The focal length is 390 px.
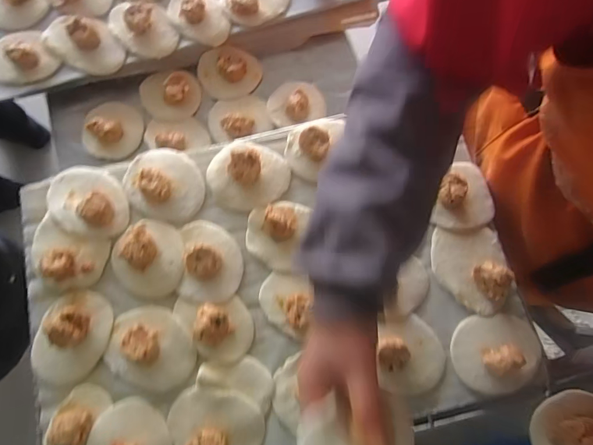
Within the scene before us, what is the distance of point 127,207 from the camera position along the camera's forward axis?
51.0 centimetres

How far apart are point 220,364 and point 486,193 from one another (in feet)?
1.307

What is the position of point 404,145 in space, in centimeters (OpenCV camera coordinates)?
(8.4, -5.9, 30.2)

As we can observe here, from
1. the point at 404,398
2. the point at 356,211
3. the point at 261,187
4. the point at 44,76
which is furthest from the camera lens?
the point at 44,76

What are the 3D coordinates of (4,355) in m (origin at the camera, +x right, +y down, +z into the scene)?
(-0.523, 0.238, 0.710)

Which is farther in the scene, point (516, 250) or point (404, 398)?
point (516, 250)

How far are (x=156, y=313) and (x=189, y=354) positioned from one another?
64 mm

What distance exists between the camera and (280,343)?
472 millimetres

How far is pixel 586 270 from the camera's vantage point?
47.7 cm

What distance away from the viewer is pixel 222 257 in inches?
19.22

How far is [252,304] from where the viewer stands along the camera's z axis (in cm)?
49.0

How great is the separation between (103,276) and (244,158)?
0.759 feet

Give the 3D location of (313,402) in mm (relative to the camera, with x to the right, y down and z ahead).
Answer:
(13, 134, 293)

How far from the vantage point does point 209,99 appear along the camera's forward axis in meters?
0.617

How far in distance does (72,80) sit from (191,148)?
0.209 meters

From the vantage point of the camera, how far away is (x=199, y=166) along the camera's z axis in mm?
527

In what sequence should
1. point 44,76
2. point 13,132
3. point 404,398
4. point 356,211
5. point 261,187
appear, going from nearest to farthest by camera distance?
1. point 356,211
2. point 404,398
3. point 261,187
4. point 44,76
5. point 13,132

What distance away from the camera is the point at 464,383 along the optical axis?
1.528 ft

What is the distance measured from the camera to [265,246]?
1.620ft

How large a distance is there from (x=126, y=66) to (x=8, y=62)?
16.2cm

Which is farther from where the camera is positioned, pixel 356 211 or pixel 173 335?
pixel 173 335

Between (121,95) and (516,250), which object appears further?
(121,95)

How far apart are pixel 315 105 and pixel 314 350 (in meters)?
0.420
